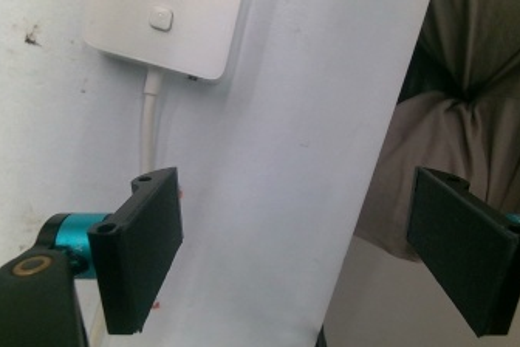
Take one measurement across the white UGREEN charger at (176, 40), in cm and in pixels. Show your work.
Real size ≈ 8.5 cm
Opposite edges: (85, 40), (231, 40)
Size in pixels = 231 - 85 = 146 px
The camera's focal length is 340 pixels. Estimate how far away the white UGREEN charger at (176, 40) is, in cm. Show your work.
Depth = focal length · real size / size in pixels = 340 · 8.5 / 146 = 19.8 cm
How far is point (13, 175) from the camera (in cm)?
23.2
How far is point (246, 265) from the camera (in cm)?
26.9
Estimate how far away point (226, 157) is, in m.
0.249
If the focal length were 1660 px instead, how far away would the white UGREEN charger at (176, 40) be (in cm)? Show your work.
Depth = focal length · real size / size in pixels = 1660 · 8.5 / 146 = 96.6 cm
